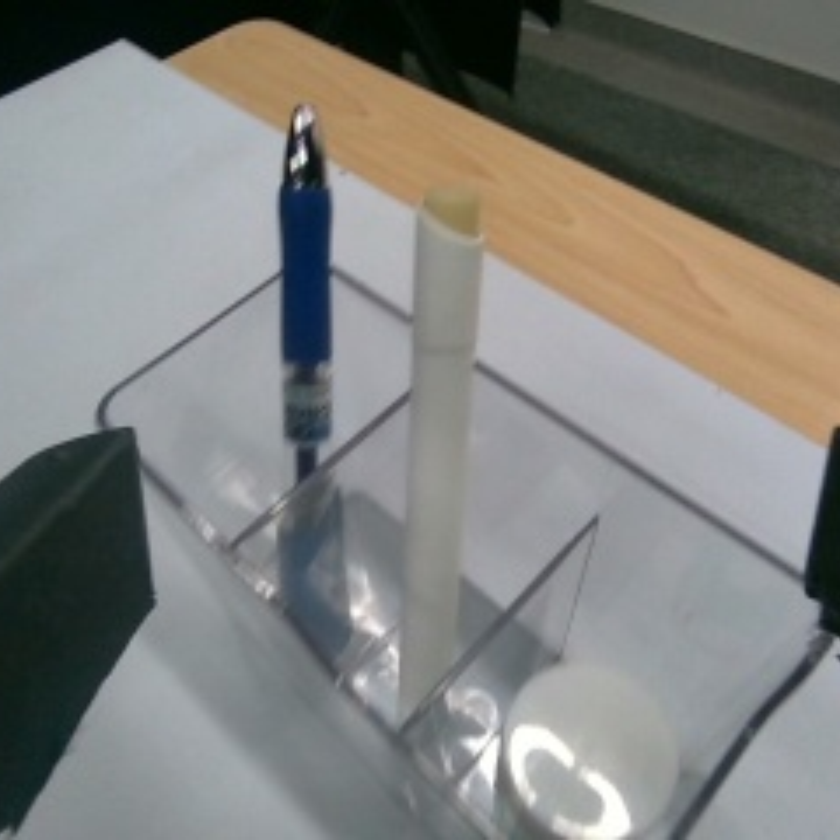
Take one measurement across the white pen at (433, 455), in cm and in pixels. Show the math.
Physical size ≈ 1.2 cm
Endpoints: (406, 455), (466, 457)
Size in the image = √((466 − 406)² + (457 − 455)²) = 60 px
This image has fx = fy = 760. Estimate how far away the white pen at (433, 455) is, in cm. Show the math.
Depth = focal length × physical size ÷ size in the image = 760 × 1.2 ÷ 60 = 15.2 cm
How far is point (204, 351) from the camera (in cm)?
16.5
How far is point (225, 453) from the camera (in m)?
0.180
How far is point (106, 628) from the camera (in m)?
0.083
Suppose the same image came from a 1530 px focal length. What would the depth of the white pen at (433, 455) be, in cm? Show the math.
Depth = focal length × physical size ÷ size in the image = 1530 × 1.2 ÷ 60 = 30.6 cm
